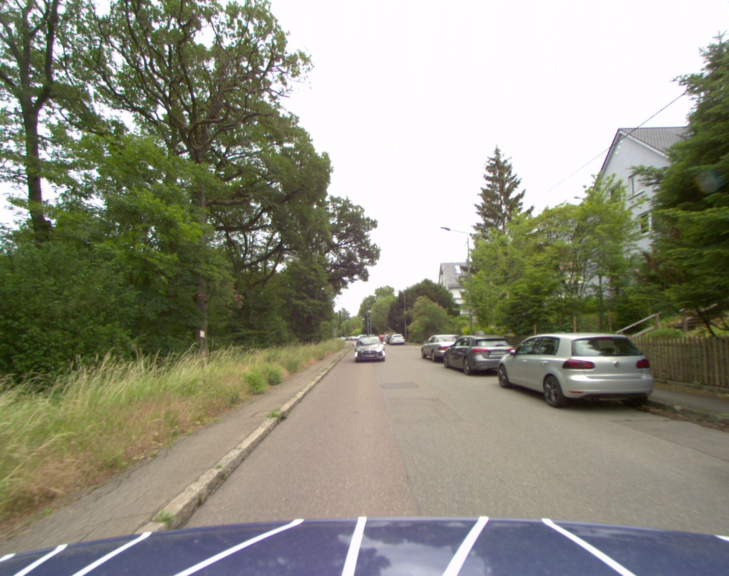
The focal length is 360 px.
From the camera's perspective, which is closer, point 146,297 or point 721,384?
point 721,384

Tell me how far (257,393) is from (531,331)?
482 inches

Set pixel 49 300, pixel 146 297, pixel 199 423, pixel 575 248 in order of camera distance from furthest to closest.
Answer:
pixel 575 248, pixel 146 297, pixel 49 300, pixel 199 423

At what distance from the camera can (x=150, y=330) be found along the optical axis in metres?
13.8

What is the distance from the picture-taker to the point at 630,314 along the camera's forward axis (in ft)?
48.1

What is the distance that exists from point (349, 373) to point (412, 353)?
41.3ft

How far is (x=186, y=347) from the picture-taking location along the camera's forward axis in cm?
1419

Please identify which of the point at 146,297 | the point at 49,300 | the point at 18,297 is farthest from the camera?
the point at 146,297

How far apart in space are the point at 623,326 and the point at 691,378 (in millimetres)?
8104

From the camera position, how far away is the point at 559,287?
15.9 meters

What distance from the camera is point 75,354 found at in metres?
9.21

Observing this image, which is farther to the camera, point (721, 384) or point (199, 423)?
point (721, 384)

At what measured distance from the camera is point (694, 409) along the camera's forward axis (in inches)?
256

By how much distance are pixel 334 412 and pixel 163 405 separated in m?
3.28

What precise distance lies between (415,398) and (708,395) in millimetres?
6064

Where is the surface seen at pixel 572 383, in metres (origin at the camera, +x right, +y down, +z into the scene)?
(3.83, 1.75, 6.44)

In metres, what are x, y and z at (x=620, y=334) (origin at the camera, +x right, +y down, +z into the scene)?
(10.98, 2.02, 15.33)

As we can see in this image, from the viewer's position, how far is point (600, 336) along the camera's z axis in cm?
1571

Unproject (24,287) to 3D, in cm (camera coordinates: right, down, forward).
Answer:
(-878, 1, 933)

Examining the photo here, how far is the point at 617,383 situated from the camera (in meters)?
6.27

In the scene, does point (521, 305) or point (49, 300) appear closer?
point (49, 300)

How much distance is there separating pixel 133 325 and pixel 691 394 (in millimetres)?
16119

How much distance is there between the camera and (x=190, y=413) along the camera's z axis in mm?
5909
